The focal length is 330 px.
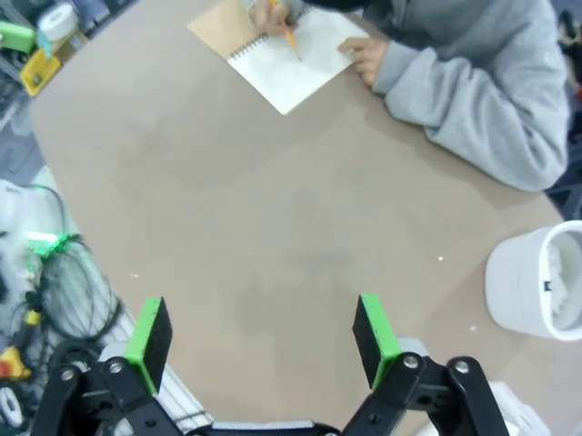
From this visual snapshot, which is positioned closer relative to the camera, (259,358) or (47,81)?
(259,358)

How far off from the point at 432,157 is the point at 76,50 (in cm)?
199.7

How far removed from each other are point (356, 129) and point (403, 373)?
407 mm

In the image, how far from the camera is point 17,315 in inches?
23.82

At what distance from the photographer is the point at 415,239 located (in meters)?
0.420

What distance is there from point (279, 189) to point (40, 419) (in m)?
0.403

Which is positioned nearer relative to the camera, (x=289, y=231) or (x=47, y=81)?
(x=289, y=231)

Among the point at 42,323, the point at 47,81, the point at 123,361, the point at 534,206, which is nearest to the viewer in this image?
the point at 123,361

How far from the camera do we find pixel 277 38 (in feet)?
1.603

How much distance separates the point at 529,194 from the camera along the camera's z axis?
1.357 ft

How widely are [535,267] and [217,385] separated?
42.1 cm

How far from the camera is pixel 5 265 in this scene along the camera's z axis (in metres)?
0.629

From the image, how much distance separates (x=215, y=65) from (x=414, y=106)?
0.320 metres

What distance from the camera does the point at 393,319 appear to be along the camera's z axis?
15.99 inches

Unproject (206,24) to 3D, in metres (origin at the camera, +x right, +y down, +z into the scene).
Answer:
(-0.151, -0.363, 0.509)

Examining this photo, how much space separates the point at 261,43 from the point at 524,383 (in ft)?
2.241

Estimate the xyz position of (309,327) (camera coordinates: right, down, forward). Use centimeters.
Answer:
(2.5, 13.2, 41.5)

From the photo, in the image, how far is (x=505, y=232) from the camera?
408 millimetres

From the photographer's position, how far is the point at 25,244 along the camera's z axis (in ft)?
1.747

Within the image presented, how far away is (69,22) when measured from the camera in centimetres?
122.1

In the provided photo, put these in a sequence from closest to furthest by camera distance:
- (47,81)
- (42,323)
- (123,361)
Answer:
(123,361)
(42,323)
(47,81)

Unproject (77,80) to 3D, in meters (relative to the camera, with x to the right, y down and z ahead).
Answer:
(-0.427, -0.292, 0.521)

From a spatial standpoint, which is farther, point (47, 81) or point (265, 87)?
point (47, 81)
